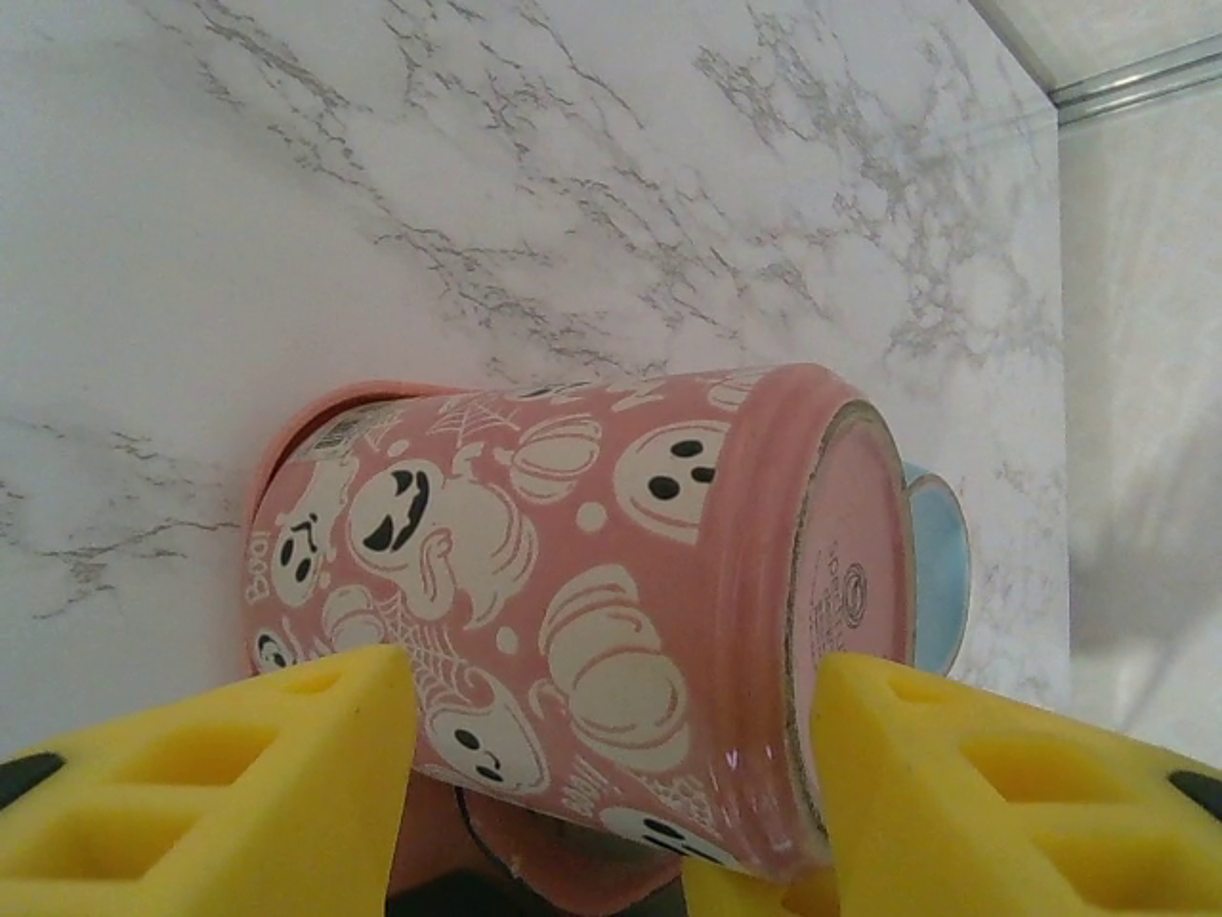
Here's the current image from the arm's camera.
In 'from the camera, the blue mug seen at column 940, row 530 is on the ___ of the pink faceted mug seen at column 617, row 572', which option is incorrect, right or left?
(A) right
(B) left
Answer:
B
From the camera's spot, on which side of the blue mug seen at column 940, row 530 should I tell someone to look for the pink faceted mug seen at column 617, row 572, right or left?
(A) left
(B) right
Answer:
A
